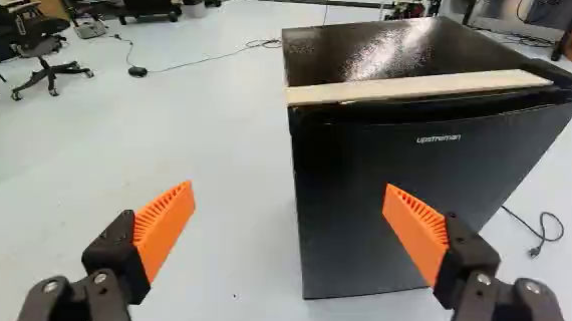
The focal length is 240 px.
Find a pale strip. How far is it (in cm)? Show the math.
Pixel: (412, 87)
Endpoints: (286, 97), (542, 77)
Size in the image = √((542 − 286)² + (97 − 77)²) = 257 px
Physical size ≈ 43.2 cm
Depth = focal length × physical size / size in the image = 240 × 43.2 / 257 = 40.3 cm
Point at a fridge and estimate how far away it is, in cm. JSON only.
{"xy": [352, 196], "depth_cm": 47.5}
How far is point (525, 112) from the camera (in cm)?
36.5
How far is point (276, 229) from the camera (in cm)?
106.2
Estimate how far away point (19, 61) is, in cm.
311.5
